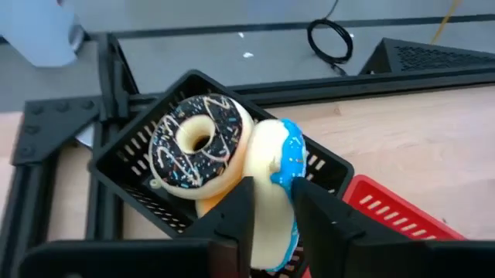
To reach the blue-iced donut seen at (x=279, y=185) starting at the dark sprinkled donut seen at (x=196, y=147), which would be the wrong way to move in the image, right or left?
left
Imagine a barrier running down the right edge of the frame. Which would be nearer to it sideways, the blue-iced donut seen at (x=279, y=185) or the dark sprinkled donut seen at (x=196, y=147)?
the blue-iced donut
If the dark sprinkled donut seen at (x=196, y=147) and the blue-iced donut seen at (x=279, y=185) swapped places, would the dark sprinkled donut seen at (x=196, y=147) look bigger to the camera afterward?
yes
